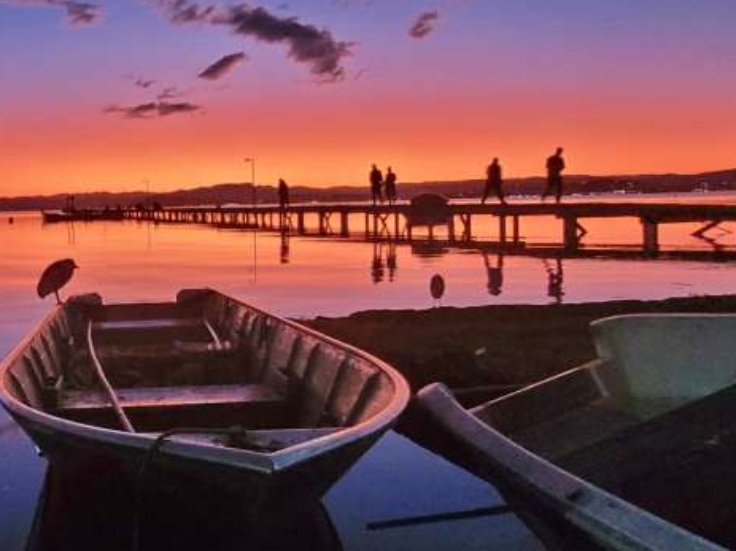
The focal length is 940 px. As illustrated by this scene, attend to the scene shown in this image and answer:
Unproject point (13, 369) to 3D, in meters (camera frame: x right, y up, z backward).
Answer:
(-3.25, -0.86, -8.79)

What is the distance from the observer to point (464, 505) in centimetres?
810

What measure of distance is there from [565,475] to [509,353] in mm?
8570

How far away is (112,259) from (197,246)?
10133 mm

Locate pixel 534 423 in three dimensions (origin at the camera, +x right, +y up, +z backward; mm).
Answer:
(1317, -1166, -7412)

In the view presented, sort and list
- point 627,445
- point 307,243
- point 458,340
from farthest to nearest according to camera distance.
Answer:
point 307,243, point 458,340, point 627,445

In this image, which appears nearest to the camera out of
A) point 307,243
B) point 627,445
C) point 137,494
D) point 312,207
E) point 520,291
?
point 137,494

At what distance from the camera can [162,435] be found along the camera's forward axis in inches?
203

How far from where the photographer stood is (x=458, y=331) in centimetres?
1556

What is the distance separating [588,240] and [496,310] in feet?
132

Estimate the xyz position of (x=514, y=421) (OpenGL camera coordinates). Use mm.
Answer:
(1137, -1136, -7305)

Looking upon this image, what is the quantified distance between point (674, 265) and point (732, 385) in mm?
26371

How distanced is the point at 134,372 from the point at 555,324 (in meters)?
7.20

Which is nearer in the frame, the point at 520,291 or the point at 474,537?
the point at 474,537

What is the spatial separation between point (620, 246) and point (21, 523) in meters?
40.5

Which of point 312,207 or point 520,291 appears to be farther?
point 312,207

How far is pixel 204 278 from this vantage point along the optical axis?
33.0 meters

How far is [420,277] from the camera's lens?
29.9 m

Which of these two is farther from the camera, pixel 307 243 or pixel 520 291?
pixel 307 243

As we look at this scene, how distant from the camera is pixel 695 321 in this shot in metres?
7.02

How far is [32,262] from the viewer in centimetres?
4482

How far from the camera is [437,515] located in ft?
25.9

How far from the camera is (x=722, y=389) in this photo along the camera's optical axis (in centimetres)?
651
